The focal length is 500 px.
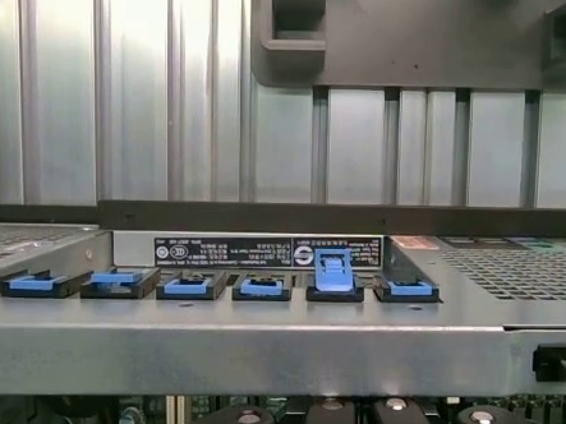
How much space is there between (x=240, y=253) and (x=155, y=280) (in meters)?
0.116

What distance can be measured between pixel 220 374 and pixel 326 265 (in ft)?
0.169

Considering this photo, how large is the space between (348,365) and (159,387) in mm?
44

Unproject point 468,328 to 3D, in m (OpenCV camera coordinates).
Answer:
(0.043, 0.027, 0.114)

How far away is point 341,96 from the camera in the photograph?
278 millimetres

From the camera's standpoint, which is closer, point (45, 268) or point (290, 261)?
point (45, 268)

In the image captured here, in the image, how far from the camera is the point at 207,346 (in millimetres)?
117

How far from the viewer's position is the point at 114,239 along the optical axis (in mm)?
274

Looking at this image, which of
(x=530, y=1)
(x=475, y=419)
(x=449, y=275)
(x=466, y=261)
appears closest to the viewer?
(x=475, y=419)

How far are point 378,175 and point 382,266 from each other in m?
0.052

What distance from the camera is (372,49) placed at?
0.270m

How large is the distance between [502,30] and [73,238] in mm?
247

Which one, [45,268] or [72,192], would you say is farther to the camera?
[72,192]

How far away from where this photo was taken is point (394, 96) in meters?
0.277

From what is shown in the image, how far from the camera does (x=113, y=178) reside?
288 mm

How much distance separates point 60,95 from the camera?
0.286 metres

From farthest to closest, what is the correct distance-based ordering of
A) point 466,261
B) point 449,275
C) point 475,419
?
point 466,261 > point 449,275 > point 475,419

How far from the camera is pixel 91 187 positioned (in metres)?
0.289

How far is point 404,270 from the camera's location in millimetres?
208

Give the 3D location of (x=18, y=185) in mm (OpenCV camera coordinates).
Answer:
(-145, -15, 291)

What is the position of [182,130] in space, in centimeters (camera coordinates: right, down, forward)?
(-5.5, -4.5, 28.4)

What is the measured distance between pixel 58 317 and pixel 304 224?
0.159 metres

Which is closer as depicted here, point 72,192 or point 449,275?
point 449,275
